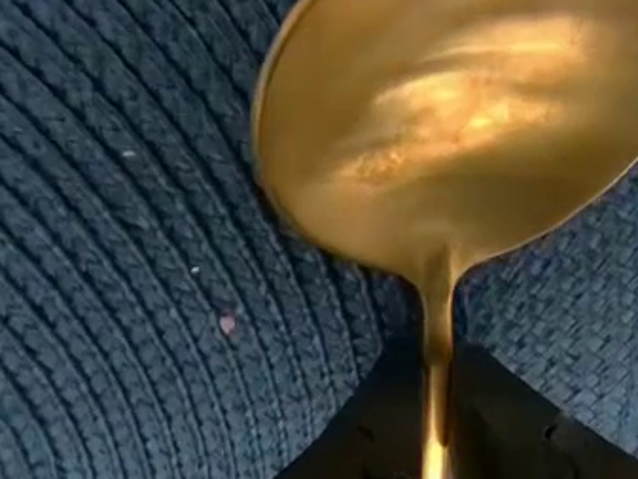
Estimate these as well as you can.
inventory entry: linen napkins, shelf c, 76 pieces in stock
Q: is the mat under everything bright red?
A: no, the mat is dark blue.
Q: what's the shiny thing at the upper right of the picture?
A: it's a gold-colored spoon.
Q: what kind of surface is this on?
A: a woven, ridged textile mat
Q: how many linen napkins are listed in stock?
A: there are 76 pieces listed in stock.
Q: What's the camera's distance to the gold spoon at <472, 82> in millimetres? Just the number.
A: 86
